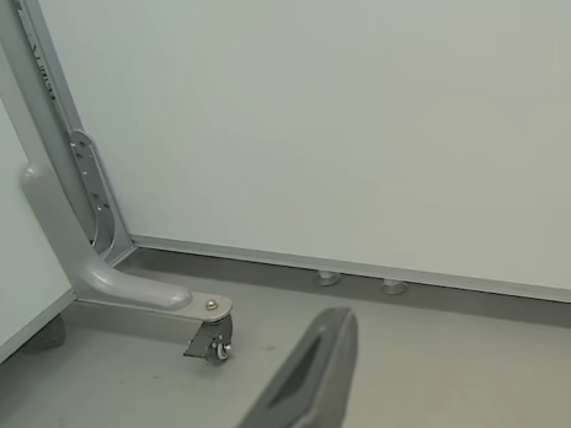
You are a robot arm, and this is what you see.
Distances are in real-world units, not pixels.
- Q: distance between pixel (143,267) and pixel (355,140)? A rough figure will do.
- around 42cm
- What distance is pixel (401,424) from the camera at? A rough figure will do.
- around 62cm
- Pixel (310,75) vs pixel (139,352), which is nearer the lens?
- pixel (310,75)
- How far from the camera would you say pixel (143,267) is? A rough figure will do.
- around 96cm
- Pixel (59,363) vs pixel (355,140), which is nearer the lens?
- pixel (355,140)
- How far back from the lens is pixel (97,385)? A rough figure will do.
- around 77cm
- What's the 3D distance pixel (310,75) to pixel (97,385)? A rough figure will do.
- around 43cm
